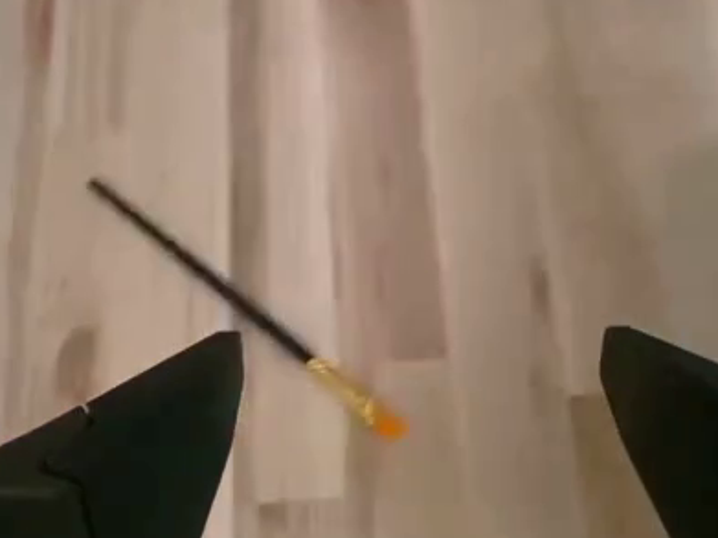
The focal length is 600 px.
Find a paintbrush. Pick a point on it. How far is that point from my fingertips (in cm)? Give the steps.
Where the fingertips would meet: pixel (434, 349), depth ≈ 10.9 cm
Paintbrush: pixel (379, 419), depth ≈ 23.3 cm
Ahead = object depth - fingertip depth = 23.3 - 10.9 = 12.4 cm
Right of the fingertips ≈ -1.0 cm
Down from the fingertips ≈ 4.8 cm
Total distance = sqrt(ahead^2 + right^2 + down^2) = sqrt(12.4^2 + (-1.0)^2 + 4.8^2) = 13.3 cm
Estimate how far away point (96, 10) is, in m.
0.292
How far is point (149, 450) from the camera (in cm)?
7.0
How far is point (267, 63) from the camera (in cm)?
27.8
